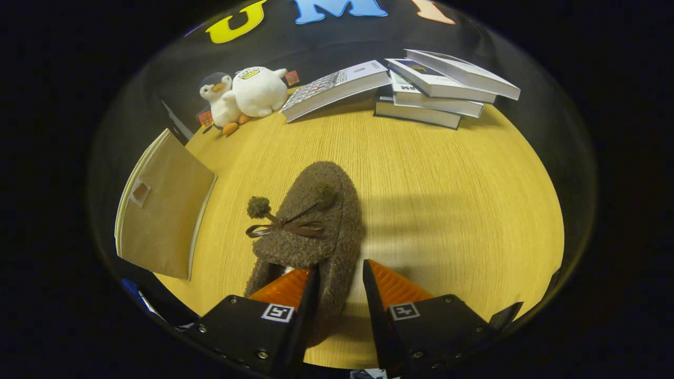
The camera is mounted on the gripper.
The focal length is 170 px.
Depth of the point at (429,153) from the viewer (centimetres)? 23.9 cm
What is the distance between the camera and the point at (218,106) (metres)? 0.331 m
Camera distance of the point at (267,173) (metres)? 0.290 m
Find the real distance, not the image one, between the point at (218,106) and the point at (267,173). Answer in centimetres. 33.4 cm
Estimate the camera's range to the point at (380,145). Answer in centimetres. 26.7 cm
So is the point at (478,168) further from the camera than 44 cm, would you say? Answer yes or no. no
